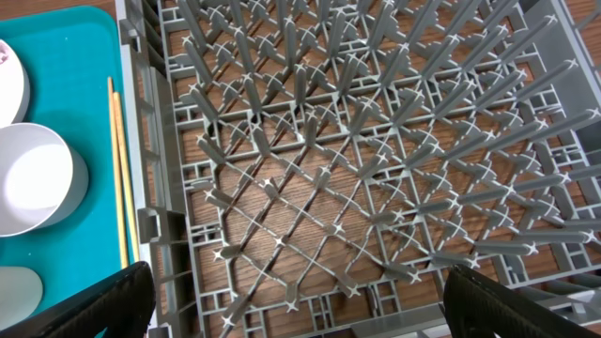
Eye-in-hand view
[request] Give the 3D distance separating the chopsticks located at <117, 169> and the grey dish rack located at <357, 169>. Give it in mm. Leave out the unit.
[reply] 283
[request] Estimate the camera's range to the chopsticks located at <117, 169>. Give it in mm. Leave out the unit.
[reply] 360
[request] What distance is the grey dish rack located at <357, 169> from the camera at? Give it in mm. Leave out the unit.
[reply] 352
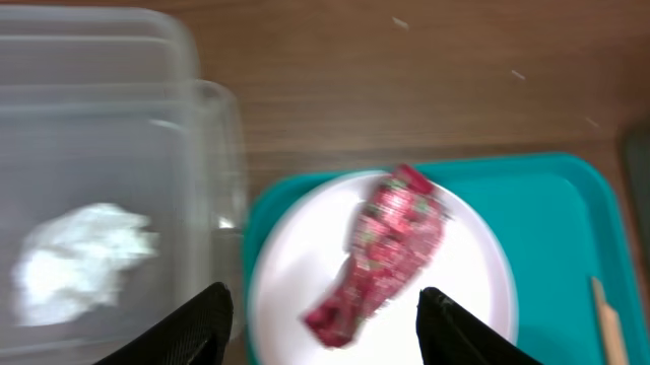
[request] Give the 3D distance separating the white tissue located at <86, 258> and the crumpled red wrapper located at <391, 248>. Give it in mm. Leave out the unit.
[reply] 187
[request] Estimate the camera's range to the crumpled red wrapper located at <391, 248>. Give it in mm. Leave out the unit.
[reply] 227
[request] What distance is the white tissue located at <86, 258> from the camera at? Give it in mm. Leave out the unit.
[reply] 189
